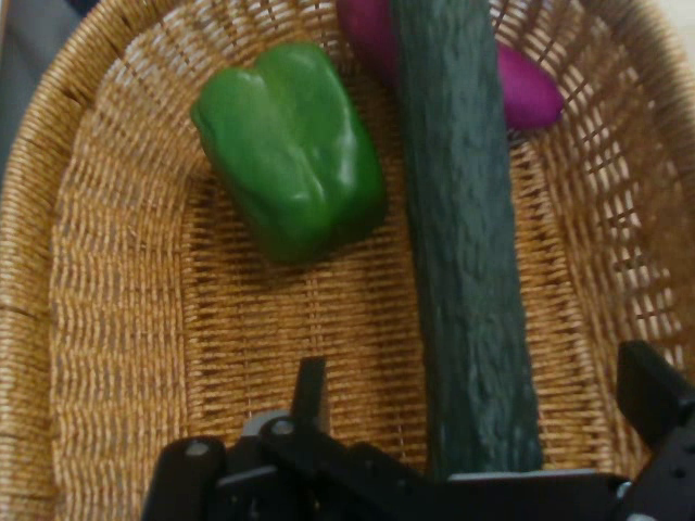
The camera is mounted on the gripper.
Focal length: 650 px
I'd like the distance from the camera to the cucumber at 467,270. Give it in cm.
20.5 cm

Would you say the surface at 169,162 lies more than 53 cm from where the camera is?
No

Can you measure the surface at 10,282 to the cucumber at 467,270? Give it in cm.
16.8 cm

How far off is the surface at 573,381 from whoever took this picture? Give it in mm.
265 mm

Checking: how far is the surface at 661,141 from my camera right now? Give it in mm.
243 mm

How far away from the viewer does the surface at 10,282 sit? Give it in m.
0.246 m

